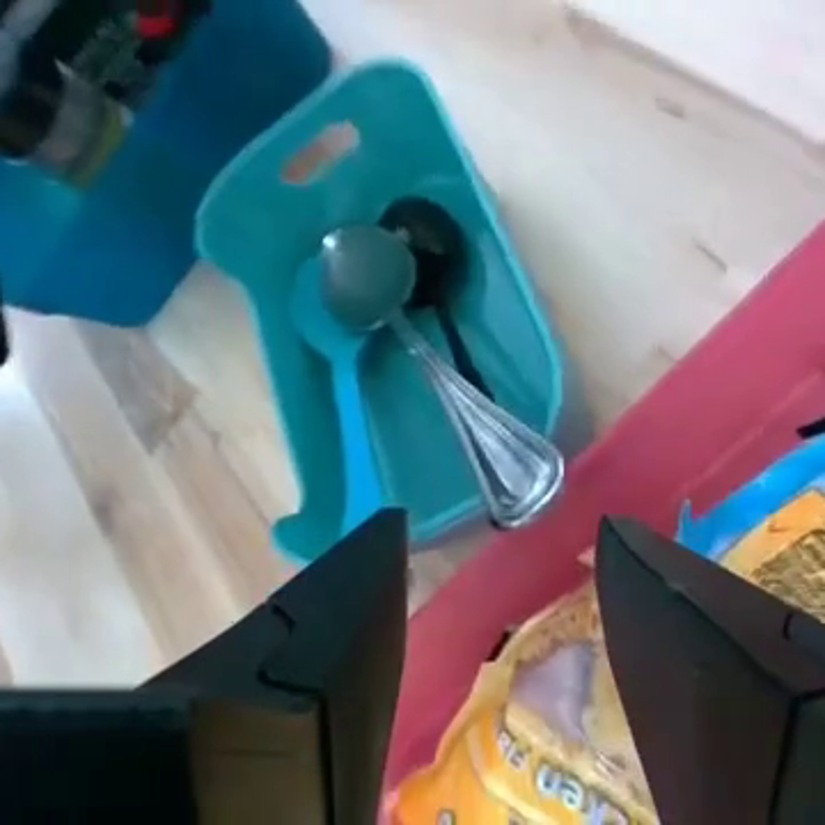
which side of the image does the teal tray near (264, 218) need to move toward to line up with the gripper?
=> Right
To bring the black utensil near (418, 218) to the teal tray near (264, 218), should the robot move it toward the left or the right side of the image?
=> Left
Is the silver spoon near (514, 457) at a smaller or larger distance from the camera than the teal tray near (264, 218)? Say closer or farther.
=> Closer
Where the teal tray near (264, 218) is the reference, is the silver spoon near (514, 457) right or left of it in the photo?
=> Right
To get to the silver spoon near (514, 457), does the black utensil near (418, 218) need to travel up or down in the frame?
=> Down
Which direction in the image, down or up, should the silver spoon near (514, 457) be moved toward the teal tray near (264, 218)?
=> Up
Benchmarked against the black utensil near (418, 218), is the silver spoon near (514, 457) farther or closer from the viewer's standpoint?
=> Closer
